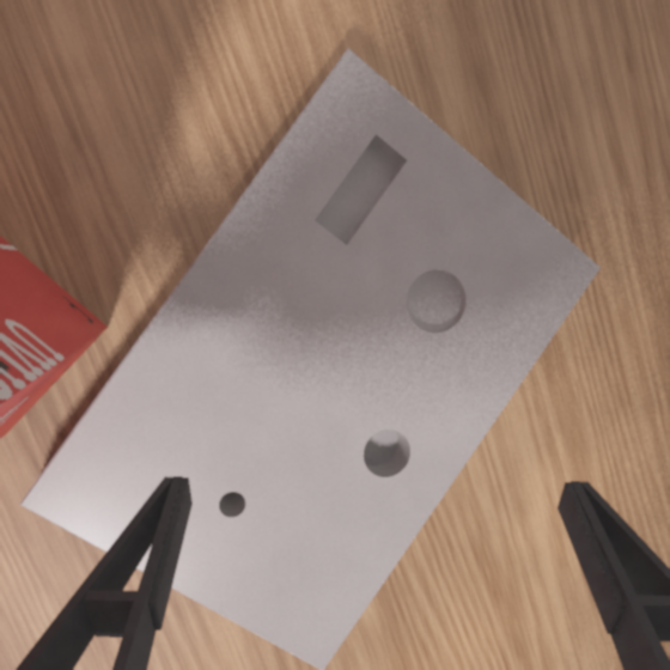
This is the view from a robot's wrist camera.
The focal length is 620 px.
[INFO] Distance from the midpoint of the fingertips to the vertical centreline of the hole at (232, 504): 33 millimetres
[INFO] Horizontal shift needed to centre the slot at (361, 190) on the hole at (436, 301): 37 millimetres
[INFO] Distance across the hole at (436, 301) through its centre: 18 millimetres
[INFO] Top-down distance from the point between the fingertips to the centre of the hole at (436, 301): 47 millimetres
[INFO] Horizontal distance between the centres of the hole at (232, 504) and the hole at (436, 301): 79 millimetres
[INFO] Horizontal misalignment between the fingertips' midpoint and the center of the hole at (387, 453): 23 millimetres
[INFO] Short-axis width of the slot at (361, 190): 11 millimetres
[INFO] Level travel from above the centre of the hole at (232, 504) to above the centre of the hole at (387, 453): 45 millimetres
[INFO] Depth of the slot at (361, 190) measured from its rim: 7 millimetres
